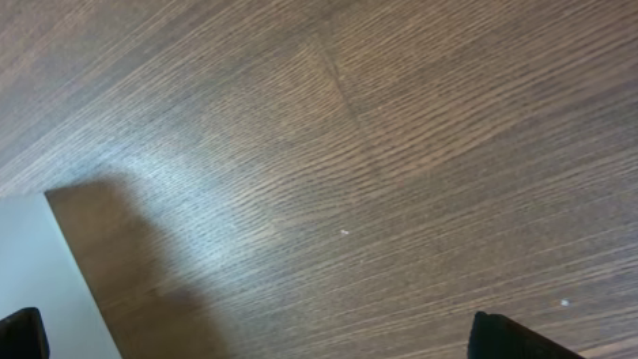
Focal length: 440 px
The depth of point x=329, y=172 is 27.1 cm.
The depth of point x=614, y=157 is 23.6 cm.
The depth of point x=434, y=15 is 24.8 cm.
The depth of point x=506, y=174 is 24.8 cm.
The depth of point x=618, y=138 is 23.4 cm.
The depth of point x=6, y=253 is 28.0 cm.
